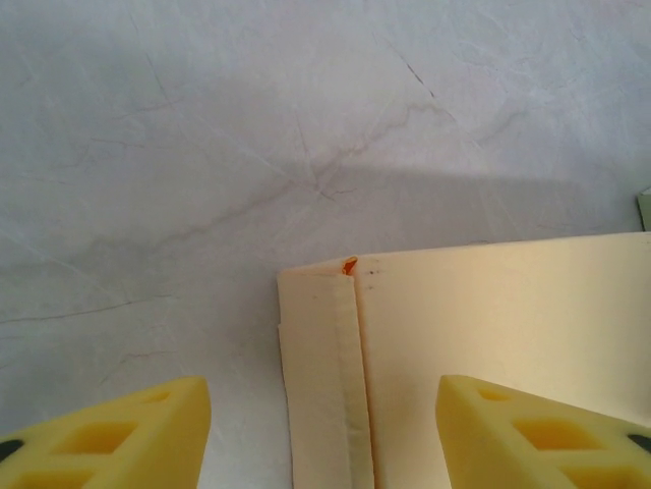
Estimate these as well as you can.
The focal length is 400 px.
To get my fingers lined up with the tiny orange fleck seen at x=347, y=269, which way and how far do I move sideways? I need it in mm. About 6 mm right, I think.
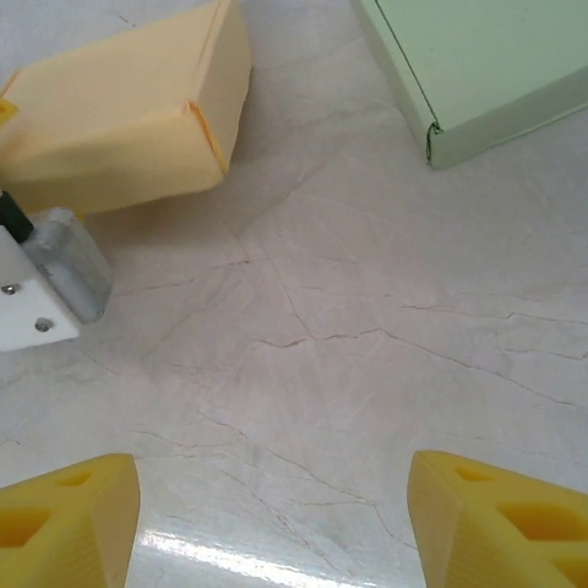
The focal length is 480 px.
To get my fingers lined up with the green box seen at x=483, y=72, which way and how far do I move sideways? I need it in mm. About 92 mm right, I think.
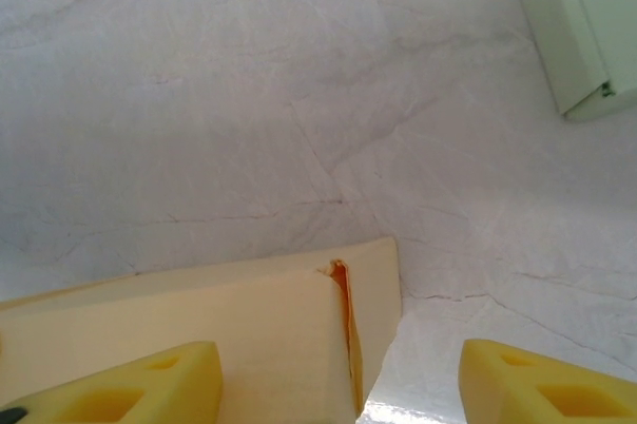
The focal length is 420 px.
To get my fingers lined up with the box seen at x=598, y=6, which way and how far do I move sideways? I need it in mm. About 92 mm right, I think.
